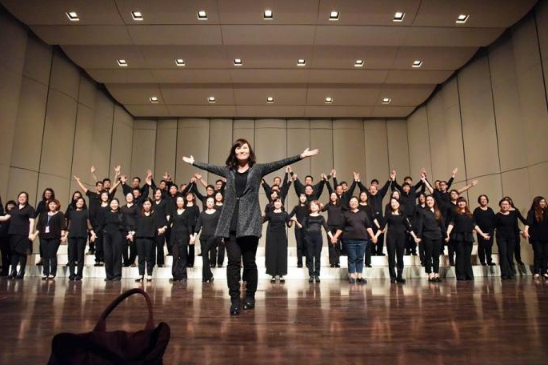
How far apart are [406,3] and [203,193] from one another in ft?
28.1

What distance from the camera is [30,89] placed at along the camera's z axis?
8.53 m

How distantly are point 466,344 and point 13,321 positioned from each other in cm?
299

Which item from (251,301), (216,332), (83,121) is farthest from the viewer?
(83,121)

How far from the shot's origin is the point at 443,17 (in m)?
7.67

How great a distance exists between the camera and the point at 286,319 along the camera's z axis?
2.79m

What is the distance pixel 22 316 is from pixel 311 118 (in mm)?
11720

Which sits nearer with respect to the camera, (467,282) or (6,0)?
(467,282)

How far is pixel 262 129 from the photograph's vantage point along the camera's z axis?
13454 mm

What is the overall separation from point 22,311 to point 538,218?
24.6ft

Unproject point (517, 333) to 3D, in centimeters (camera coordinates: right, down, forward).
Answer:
(149, 92, 228)

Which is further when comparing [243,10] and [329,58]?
[329,58]

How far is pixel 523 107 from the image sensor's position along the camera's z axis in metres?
8.01

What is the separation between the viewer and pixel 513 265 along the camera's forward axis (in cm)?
685

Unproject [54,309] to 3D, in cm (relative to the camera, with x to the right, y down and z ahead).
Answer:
(-188, 109, 324)

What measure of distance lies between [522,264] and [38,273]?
927 cm

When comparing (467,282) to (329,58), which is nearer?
(467,282)

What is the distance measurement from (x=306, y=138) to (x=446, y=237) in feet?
24.1

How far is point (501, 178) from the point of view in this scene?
876cm

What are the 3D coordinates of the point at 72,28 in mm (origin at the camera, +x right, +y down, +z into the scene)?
(-4353, -3327, 8109)

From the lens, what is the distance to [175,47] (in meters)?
8.97

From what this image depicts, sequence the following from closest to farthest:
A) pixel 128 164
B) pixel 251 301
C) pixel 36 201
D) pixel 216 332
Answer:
pixel 216 332 → pixel 251 301 → pixel 36 201 → pixel 128 164

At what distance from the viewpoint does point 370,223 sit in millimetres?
7152
